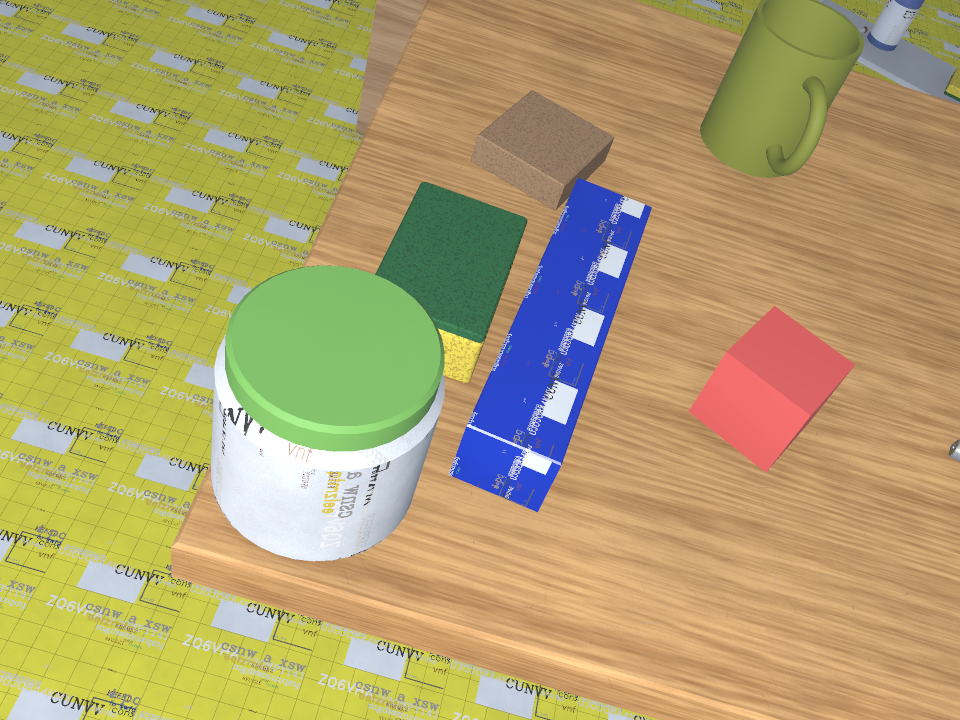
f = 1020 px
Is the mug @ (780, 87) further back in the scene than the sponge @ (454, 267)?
Yes
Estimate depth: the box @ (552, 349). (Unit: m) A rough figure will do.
Roughly 0.48 m
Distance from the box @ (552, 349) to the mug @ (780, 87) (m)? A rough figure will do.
Roughly 0.26 m
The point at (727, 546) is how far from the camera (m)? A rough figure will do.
Roughly 0.48 m
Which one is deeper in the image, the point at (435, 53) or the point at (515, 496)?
The point at (435, 53)
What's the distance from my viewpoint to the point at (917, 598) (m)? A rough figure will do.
Roughly 0.48 m
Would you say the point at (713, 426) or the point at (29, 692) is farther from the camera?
The point at (29, 692)
